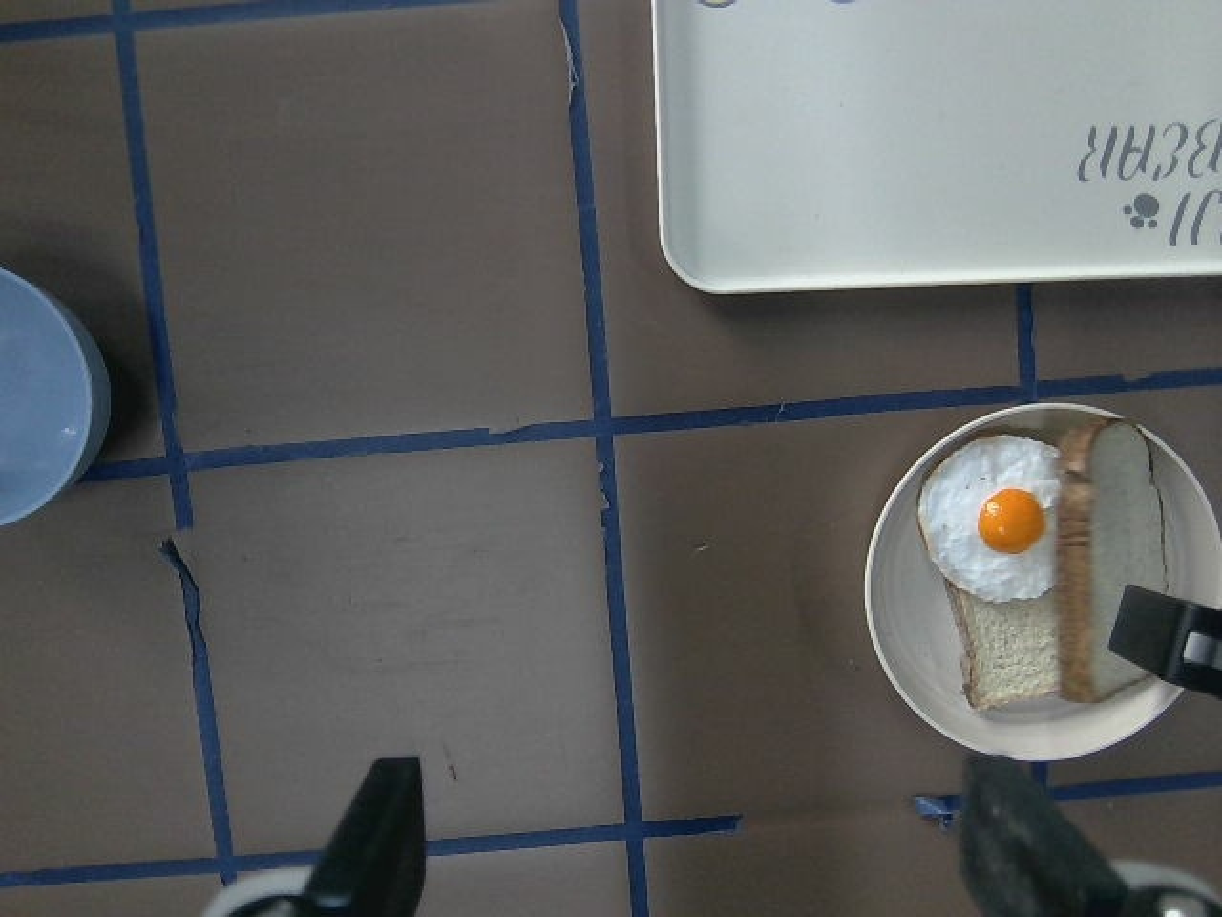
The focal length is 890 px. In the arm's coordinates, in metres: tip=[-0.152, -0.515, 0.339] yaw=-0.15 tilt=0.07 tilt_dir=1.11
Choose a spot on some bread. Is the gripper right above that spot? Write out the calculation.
Bread: at (1110, 511)
Going straight down, the gripper lands at: (630, 534)
Offset right in the image ≈ 0.263 m
Offset up in the image ≈ 0.010 m
Image right, in the arm's axes = (cos(yaw), sin(yaw)) = (cos(-0.15), sin(-0.15)) = (0.989, -0.149)
Image up, in the arm's axes = (-sin(yaw), cos(yaw)) = (0.149, 0.989)
Move = offset right × image right + offset up × image up = 0.263 × (0.989, -0.149) + 0.010 × (0.149, 0.989) = (0.262, -0.029) m
New position = tip + move = (-0.152, -0.515) + (0.262, -0.029) = (0.110, -0.544) m
Distance to move = √(0.262² + (-0.029)²) = 0.264 m
Lined up (within 0.02 m)? 0.264 ≥ 0.02, so no
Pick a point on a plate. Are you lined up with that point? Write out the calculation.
Plate: at (913, 635)
Going straight down, the gripper lands at: (630, 534)
Offset right in the image ≈ 0.157 m
Offset up in the image ≈ -0.058 m
Image right, in the arm's axes = (cos(yaw), sin(yaw)) = (cos(-0.15), sin(-0.15)) = (0.989, -0.149)
Image up, in the arm's axes = (-sin(yaw), cos(yaw)) = (0.149, 0.989)
Move = offset right × image right + offset up × image up = 0.157 × (0.989, -0.149) + (-0.058) × (0.149, 0.989) = (0.147, -0.081) m
New position = tip + move = (-0.152, -0.515) + (0.147, -0.081) = (-0.005, -0.596) m
Distance to move = √(0.147² + (-0.081)²) = 0.168 m
Lined up (within 0.02 m)? 0.168 ≥ 0.02, so no
